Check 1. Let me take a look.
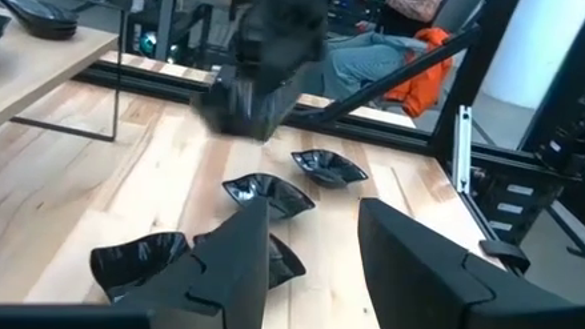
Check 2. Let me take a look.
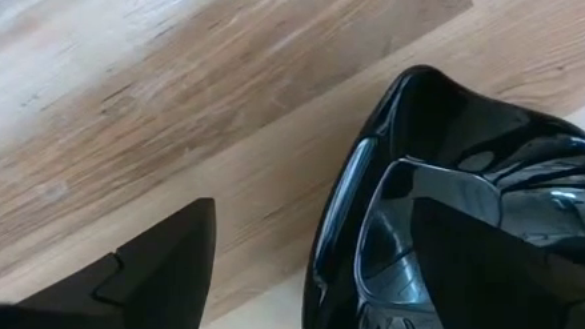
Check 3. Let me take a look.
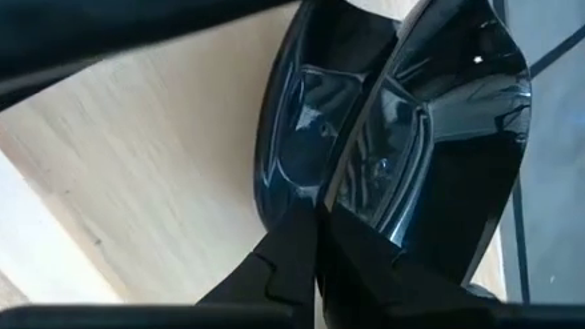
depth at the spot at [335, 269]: 8.4 cm
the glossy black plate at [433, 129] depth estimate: 13.8 cm
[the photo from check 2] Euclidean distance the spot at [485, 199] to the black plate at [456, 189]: 0.8 cm
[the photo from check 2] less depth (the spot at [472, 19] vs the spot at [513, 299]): the spot at [513, 299]
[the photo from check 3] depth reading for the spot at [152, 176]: 14.5 cm
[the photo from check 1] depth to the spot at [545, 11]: 338.1 cm
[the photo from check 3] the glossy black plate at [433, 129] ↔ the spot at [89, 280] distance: 26.3 cm
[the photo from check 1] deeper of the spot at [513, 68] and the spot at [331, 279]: the spot at [513, 68]
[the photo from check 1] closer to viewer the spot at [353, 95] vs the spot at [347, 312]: the spot at [347, 312]
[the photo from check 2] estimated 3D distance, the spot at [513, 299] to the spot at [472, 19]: 7.6 cm
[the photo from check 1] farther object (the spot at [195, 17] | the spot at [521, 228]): the spot at [195, 17]
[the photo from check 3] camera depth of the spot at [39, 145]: 12.3 cm
